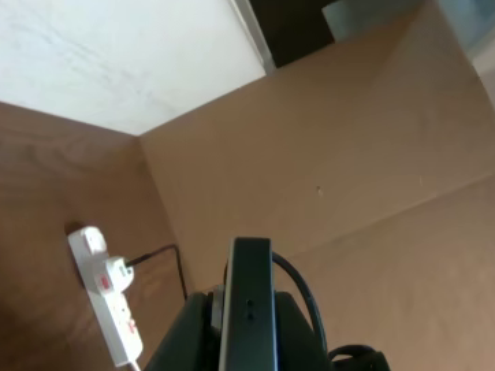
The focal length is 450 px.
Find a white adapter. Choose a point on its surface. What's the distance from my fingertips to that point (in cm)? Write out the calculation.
Where the fingertips would meet: at (238, 316), depth: about 9.5 cm
White adapter: at (107, 275), depth: about 62.9 cm
Forward = object depth - fingertip depth = 62.9 - 9.5 = 53.4 cm
Right of the fingertips: about -19.1 cm
Down from the fingertips: about 13.1 cm
Total distance = sqrt(forward^2 + right^2 + down^2) = sqrt(53.4^2 + (-19.1)^2 + 13.1^2) = 58.2 cm
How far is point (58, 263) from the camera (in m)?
0.615
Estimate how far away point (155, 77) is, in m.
0.790
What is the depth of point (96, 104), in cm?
80.1
